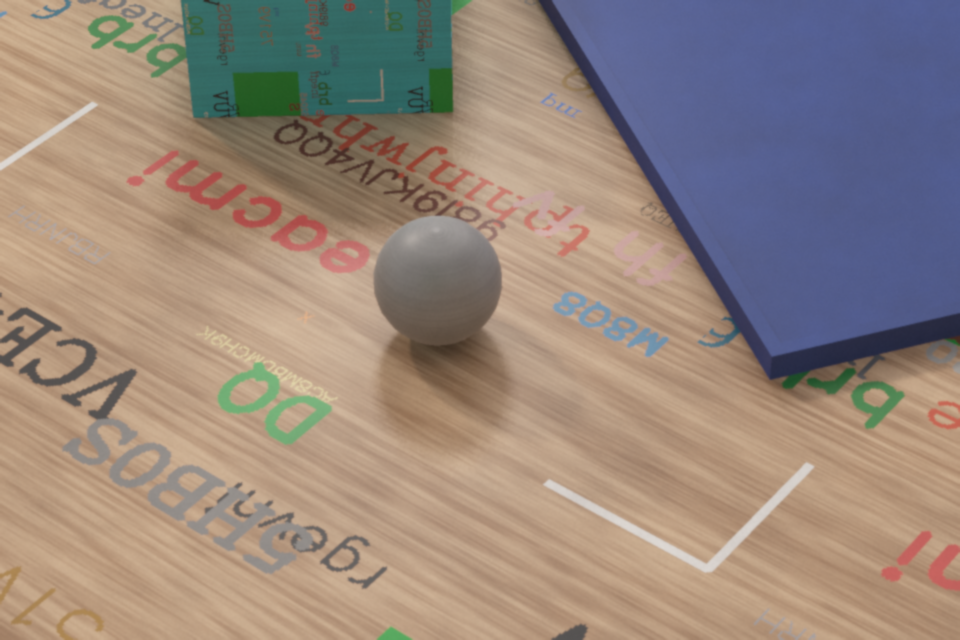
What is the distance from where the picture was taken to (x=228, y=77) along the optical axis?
0.940m

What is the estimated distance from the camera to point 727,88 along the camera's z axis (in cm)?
95.7

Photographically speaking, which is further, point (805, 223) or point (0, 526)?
point (805, 223)

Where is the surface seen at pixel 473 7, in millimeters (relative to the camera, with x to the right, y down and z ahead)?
(-3, -123, 1005)

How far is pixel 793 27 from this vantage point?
0.987 metres

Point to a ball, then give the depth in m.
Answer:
(437, 280), 0.826 m

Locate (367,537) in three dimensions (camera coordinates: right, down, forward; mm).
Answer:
(-35, 67, 789)

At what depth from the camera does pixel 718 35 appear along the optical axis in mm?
983

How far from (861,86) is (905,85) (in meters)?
0.016

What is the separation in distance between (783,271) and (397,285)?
0.139 metres

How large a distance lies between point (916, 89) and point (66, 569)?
0.375m

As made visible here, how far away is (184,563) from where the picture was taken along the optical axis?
0.781 m

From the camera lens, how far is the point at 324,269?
0.886 metres

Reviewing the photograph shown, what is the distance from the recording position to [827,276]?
875 mm

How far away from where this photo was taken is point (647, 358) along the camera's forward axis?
84.9cm

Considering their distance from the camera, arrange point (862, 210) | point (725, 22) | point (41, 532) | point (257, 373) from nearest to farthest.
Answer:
point (41, 532) → point (257, 373) → point (862, 210) → point (725, 22)

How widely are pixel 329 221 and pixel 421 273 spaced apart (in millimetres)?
88

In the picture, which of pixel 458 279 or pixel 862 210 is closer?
pixel 458 279
